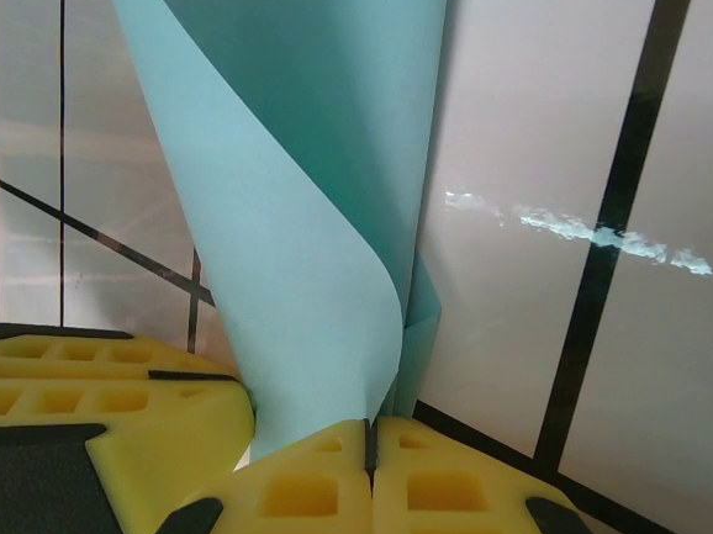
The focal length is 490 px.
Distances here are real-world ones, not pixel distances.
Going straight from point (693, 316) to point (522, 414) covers 3 centimetres.
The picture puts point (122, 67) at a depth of 15 centimetres.
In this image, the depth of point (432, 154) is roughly 8 centimetres.
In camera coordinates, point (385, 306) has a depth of 8 centimetres.
